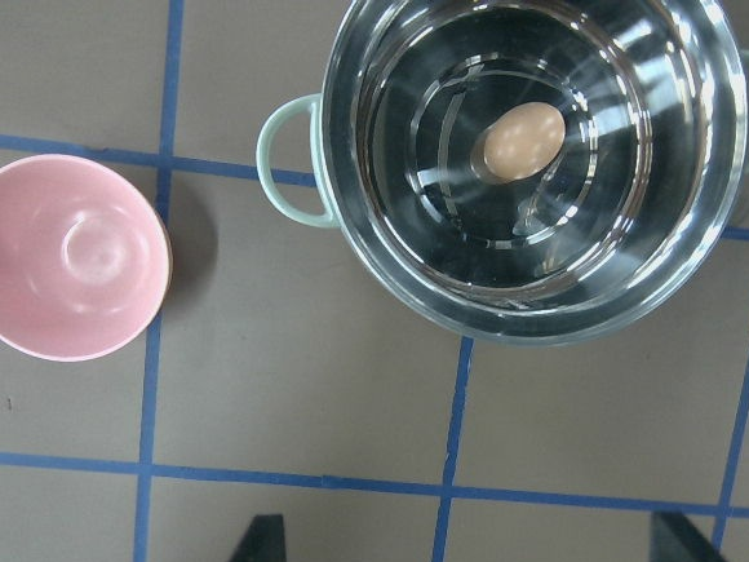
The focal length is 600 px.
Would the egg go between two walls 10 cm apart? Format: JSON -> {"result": true}
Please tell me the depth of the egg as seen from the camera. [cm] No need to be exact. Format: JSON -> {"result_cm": 37}
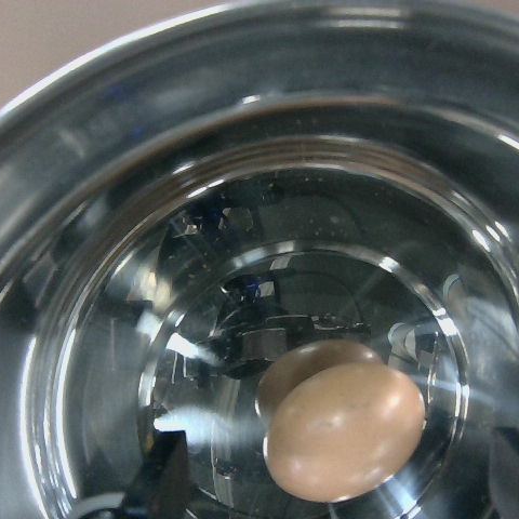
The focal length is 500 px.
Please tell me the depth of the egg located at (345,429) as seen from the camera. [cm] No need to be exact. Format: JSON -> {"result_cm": 16}
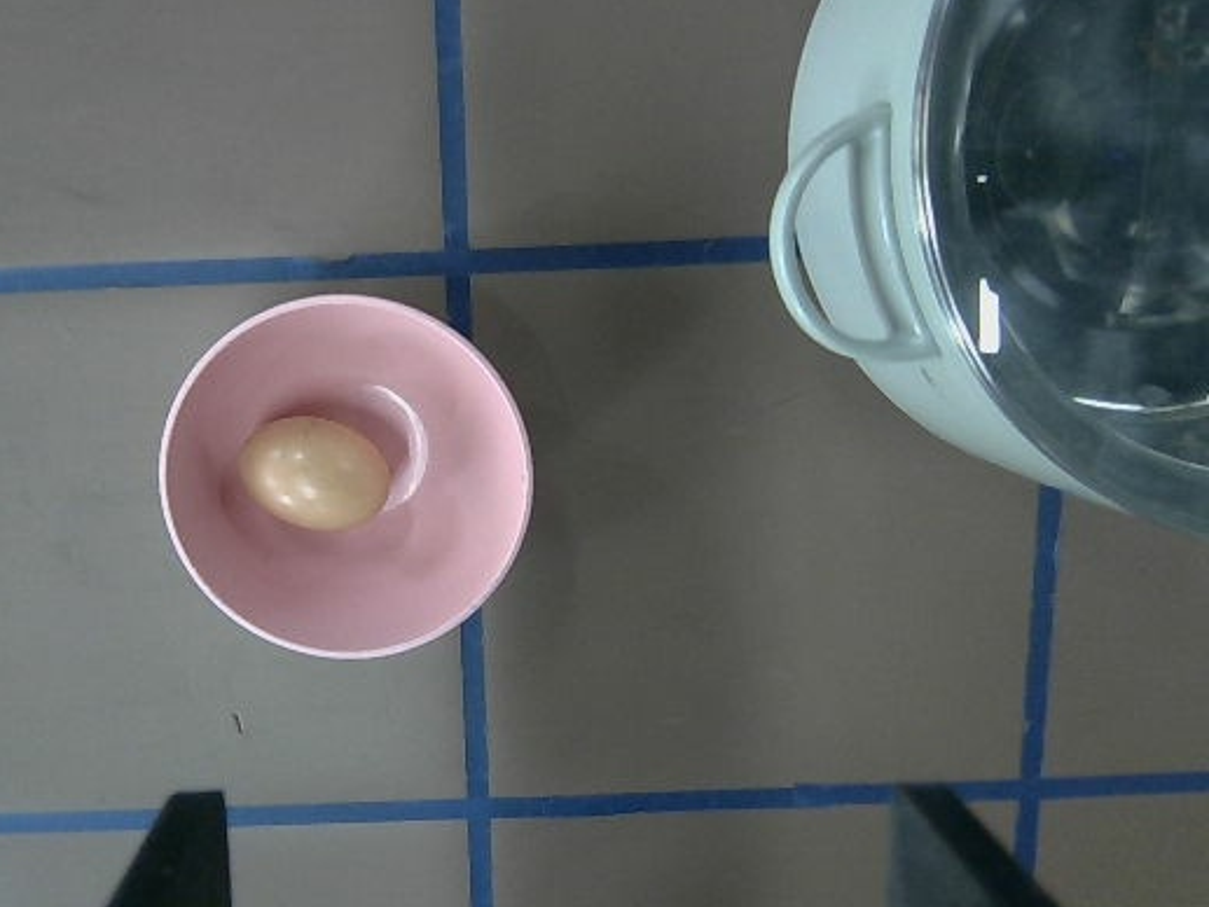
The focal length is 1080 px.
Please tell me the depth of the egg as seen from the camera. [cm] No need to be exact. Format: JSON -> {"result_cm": 41}
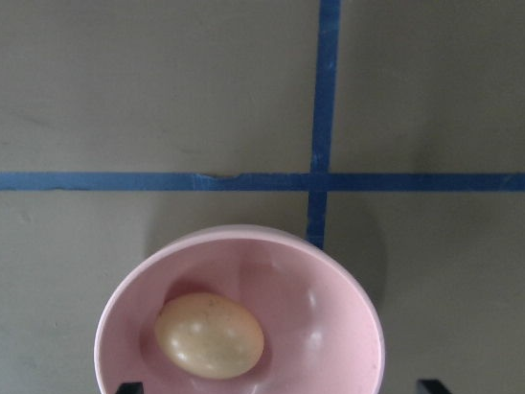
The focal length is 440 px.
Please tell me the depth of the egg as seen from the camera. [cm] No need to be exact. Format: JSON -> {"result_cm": 22}
